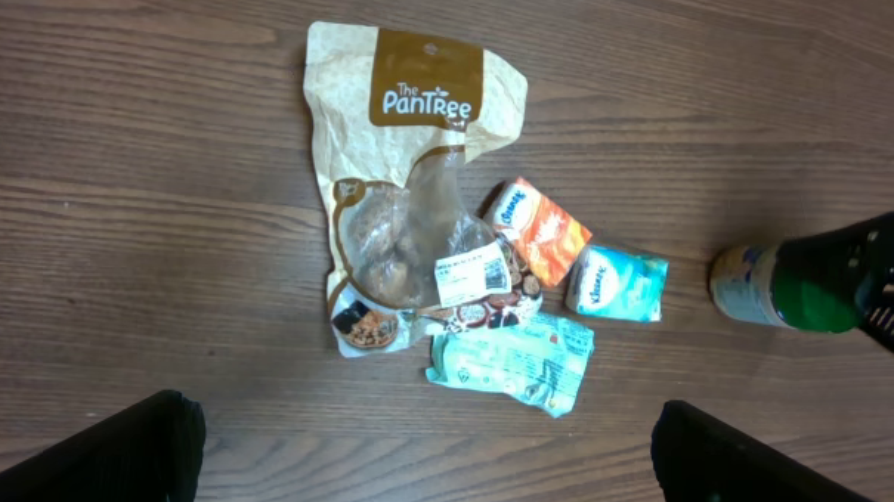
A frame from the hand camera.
**To reach the bottle, which way would the orange packet at pixel (531, 220) need to slide across the image, right or left?
A: left
B: right**
B

**For the orange packet at pixel (531, 220) to reach the location of the light-green packet at pixel (520, 360), what distances along the camera's left/right, up/down and forward/back are needed?
A: left by 8 mm, up by 101 mm, back by 2 mm
B: left by 8 mm, down by 101 mm, back by 2 mm**
B

**Up or down in the image: which way must the light-green packet at pixel (520, 360) move to reach the bottle?
A: down
B: up**
B

